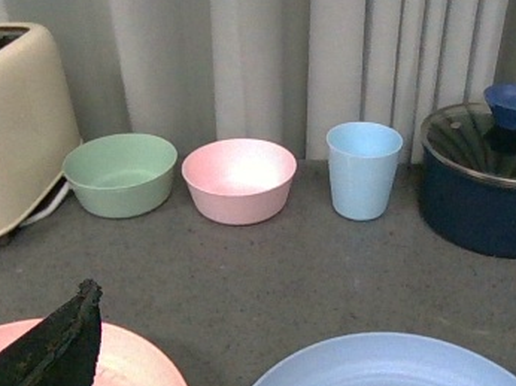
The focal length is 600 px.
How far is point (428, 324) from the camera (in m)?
0.490
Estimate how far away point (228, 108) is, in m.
0.690
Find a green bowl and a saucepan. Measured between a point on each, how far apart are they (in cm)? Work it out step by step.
Green bowl: at (109, 193), depth ≈ 59.1 cm
Saucepan: at (510, 169), depth ≈ 53.2 cm
Difference in the image plane ≈ 37.9 cm
Depth difference = 59.1 - 53.2 = 5.9 cm
Total distance = sqrt(difference in the image plane^2 + depth difference^2) = sqrt(37.9^2 + 5.9^2) = 38.4 cm
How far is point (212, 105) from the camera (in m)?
0.713
